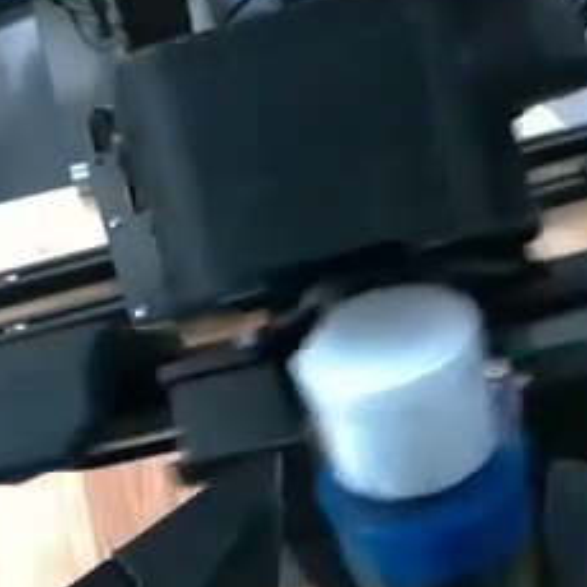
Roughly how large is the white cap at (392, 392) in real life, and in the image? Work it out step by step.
Real span ≈ 3.1 cm
Opposite edges: (376, 293), (410, 496)
Span in pixels = √((410 − 376)² + (496 − 293)²) = 206 px
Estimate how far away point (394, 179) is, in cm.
10.3
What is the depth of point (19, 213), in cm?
69.8
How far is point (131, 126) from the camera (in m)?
0.111
